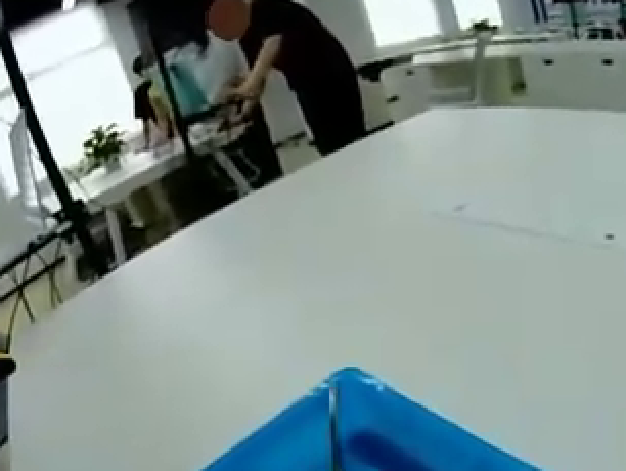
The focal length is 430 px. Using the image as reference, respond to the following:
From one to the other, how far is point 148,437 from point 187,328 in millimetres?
159

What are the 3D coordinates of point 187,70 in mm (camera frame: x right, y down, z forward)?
(-552, -727, 1746)

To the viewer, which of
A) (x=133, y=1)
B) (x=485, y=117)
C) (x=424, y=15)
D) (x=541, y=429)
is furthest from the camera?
(x=424, y=15)

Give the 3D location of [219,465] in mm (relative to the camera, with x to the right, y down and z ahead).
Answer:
(-52, 123, 206)

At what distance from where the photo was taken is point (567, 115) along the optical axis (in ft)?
2.60

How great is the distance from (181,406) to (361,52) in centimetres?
431.4

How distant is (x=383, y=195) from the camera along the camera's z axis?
25.45 inches

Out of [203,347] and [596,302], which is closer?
[596,302]

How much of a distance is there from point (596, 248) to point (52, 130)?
4.34m

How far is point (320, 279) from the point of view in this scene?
470 mm

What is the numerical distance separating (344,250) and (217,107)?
1.54m

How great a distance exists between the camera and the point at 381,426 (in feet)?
0.78

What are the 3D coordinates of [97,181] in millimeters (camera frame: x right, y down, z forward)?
(-1339, -358, 2442)

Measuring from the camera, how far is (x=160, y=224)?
3.16 m

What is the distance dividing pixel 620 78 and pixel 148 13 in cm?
238.1

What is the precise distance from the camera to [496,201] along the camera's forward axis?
0.52m

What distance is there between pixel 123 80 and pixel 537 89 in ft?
11.99

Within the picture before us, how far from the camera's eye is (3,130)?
3280 mm

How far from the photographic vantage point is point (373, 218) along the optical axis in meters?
0.58

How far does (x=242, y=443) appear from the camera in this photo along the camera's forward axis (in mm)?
217

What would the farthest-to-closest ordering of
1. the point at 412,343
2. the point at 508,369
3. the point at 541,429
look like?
the point at 412,343 → the point at 508,369 → the point at 541,429

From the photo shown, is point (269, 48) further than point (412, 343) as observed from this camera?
Yes

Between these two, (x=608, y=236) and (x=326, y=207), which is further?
(x=326, y=207)
